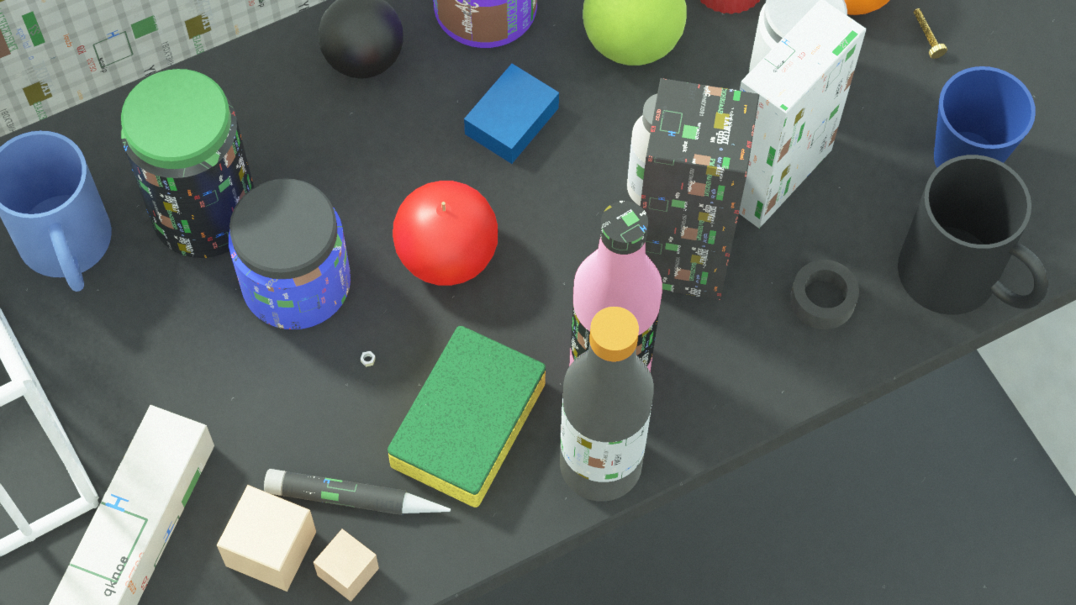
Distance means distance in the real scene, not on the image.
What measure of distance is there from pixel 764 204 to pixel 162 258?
1.504ft

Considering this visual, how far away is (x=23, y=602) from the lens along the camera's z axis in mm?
1361

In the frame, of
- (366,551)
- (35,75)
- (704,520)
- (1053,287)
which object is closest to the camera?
(366,551)

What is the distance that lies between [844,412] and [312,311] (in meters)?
0.40

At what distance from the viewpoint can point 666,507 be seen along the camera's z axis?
7.532 ft

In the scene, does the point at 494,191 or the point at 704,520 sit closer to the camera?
the point at 494,191

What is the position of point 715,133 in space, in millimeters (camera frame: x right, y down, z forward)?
(119, -114, 1304)

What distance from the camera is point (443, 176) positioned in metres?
1.51

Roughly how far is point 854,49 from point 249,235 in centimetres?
45.0

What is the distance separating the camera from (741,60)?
156.0 cm

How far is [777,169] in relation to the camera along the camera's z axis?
142.2cm

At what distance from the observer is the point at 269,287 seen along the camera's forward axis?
1.39 meters

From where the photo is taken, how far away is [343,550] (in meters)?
1.35

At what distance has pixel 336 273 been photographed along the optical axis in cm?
141.1

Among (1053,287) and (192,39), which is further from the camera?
(192,39)

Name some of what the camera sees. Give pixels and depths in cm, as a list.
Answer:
- bottle (606, 410): 126.0 cm
- marker (346, 493): 138.0 cm

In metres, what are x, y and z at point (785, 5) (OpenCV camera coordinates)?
(0.187, -0.225, 1.468)

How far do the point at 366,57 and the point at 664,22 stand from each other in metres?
0.23
